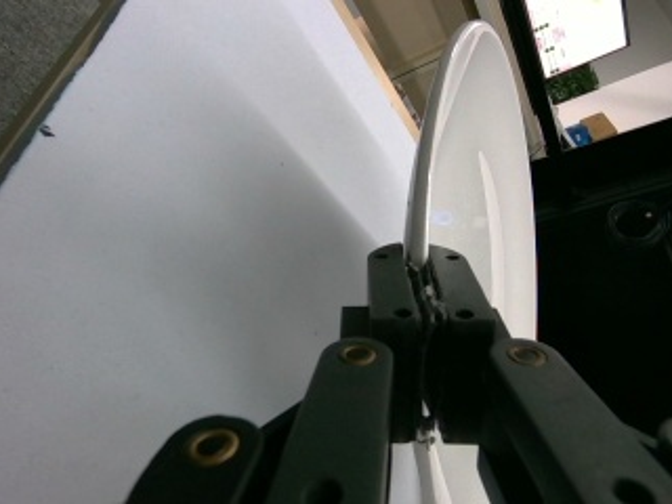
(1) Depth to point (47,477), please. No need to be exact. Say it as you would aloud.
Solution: four inches
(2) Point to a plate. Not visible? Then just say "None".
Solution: (475,187)
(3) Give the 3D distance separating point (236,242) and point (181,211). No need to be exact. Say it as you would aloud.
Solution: one inch
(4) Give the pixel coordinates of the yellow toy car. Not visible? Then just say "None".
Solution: None
